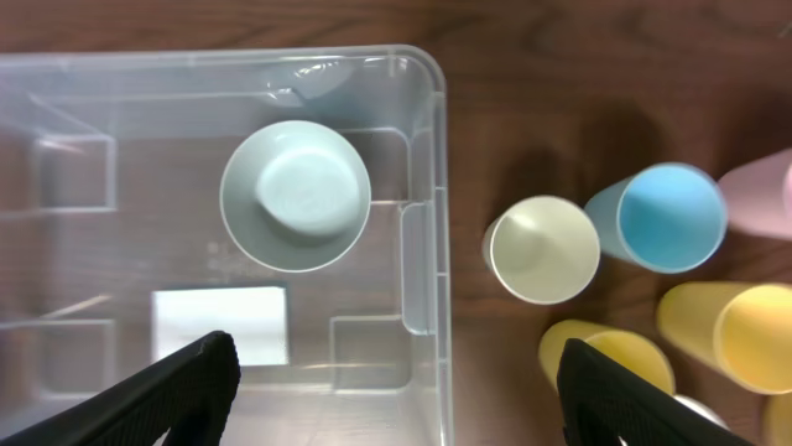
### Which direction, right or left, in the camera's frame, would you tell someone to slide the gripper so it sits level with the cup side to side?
Right.

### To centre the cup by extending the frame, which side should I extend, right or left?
Right.

